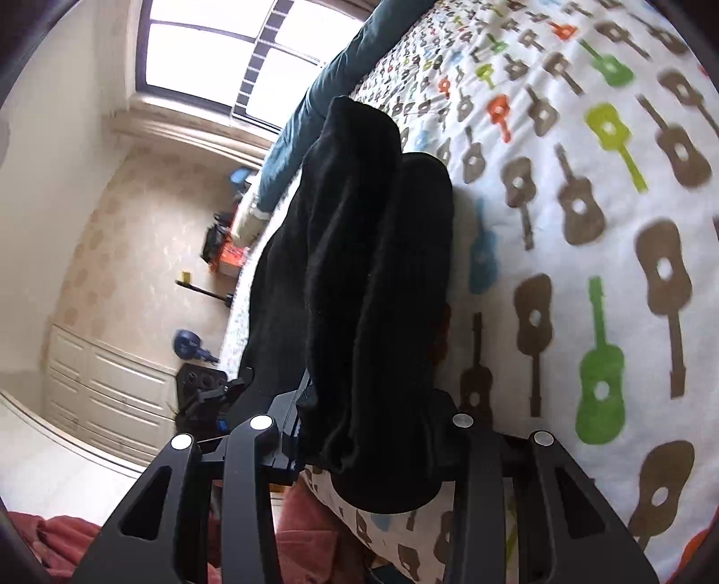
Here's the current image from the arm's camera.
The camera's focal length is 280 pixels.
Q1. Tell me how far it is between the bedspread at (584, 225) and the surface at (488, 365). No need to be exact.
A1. 6cm.

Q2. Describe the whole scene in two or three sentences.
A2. A gripper is over a bed, with a dark folded item between its jaws and a patterned, multicoloured sheet beneath. The view is tilted, with a bright window at the top and pale walls and a light-coloured cabinet to the left. Reddish material is visible along the bottom edge.

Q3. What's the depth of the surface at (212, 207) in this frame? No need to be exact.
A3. 218cm.

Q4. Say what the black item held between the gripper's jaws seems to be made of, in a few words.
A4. Soft cloth or fabric

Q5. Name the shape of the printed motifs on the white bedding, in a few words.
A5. Guitar shapes

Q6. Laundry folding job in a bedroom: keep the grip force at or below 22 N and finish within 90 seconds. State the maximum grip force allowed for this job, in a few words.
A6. 22 N

